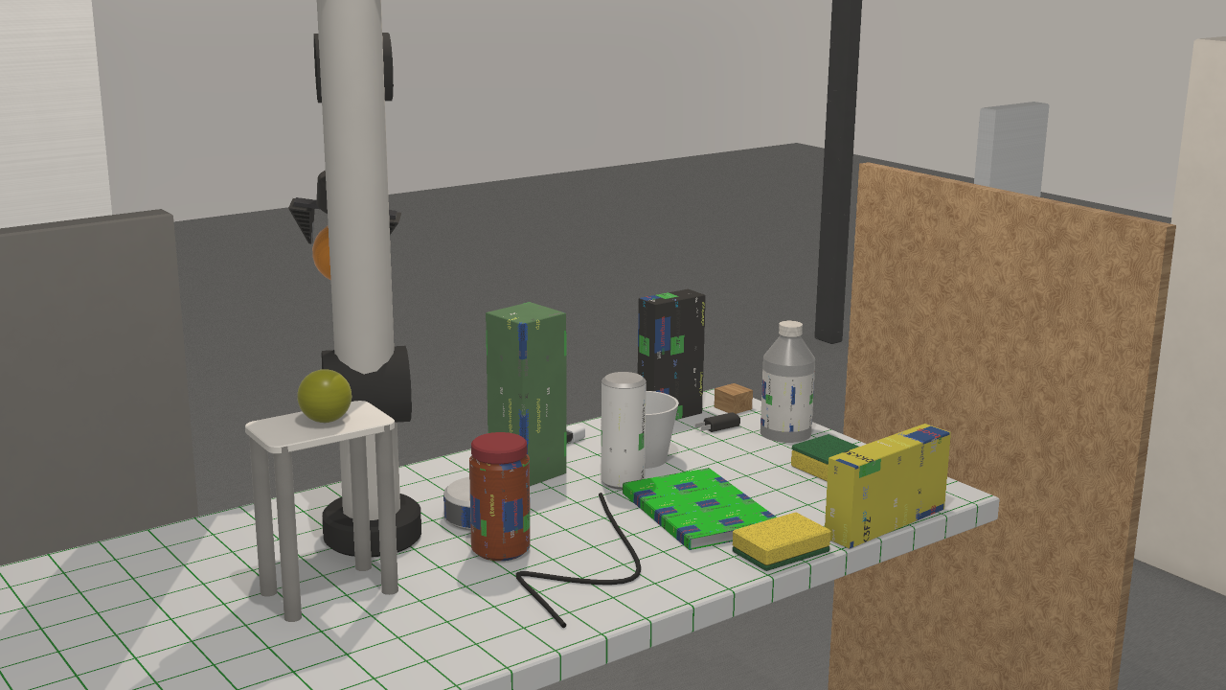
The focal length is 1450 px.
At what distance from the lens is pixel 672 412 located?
5.882 feet

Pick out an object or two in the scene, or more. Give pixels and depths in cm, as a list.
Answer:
- can [623, 428]: 171.7 cm

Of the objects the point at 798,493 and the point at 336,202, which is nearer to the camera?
the point at 336,202

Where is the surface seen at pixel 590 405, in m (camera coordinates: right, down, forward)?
(-0.061, 0.164, 3.901)

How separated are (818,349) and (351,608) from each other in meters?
3.089

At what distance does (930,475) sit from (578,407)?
227.3 centimetres

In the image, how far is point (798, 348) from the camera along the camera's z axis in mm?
1874

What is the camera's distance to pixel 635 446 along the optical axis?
1728 millimetres

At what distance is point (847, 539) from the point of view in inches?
62.61

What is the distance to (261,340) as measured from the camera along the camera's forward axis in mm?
4436

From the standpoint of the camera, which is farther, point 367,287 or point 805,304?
point 805,304

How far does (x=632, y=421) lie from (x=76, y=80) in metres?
1.525

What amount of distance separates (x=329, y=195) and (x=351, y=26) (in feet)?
0.570

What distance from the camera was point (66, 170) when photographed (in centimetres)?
272.0

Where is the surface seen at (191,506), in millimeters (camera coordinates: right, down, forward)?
(-846, 324, 2909)

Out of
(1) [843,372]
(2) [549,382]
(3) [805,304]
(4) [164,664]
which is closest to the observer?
(4) [164,664]

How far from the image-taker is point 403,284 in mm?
5082

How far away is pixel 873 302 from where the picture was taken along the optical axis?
221.1 cm
